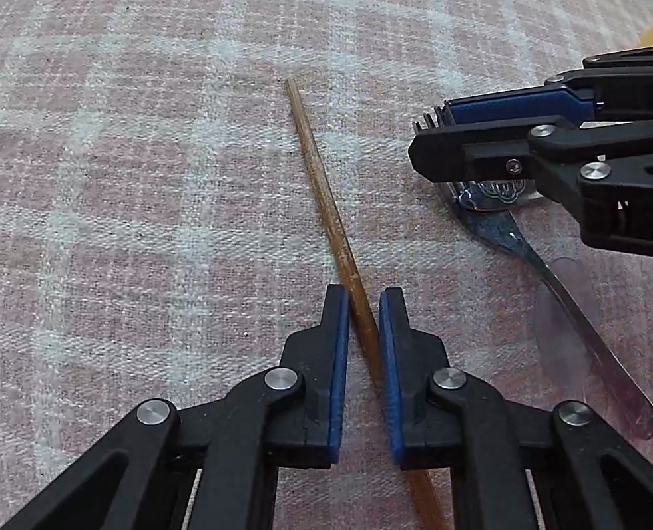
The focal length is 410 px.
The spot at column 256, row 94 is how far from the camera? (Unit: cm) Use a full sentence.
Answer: The range from the camera to the spot at column 256, row 94 is 14.1 cm.
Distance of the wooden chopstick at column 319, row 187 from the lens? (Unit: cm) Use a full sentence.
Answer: Along the camera's viewing axis, the wooden chopstick at column 319, row 187 is 13.8 cm out.
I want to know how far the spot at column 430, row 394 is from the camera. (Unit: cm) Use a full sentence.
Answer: Seen from the camera, the spot at column 430, row 394 lies at a depth of 7.9 cm.
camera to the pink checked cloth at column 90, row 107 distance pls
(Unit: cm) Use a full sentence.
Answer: The range from the camera to the pink checked cloth at column 90, row 107 is 12.7 cm.
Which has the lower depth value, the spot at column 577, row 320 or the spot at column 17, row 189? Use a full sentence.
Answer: Comparing the spot at column 577, row 320 and the spot at column 17, row 189, the smaller distance from the camera belongs to the spot at column 17, row 189.
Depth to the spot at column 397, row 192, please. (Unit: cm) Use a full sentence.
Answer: In this image, the depth of the spot at column 397, row 192 is roughly 14.3 cm.
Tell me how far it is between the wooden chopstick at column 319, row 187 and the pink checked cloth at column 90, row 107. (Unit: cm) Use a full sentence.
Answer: The actual distance between the wooden chopstick at column 319, row 187 and the pink checked cloth at column 90, row 107 is close to 9.3 cm.
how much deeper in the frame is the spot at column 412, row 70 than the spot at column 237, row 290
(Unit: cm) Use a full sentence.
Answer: The spot at column 412, row 70 sits deeper in the scene than the spot at column 237, row 290, by 3.0 cm.
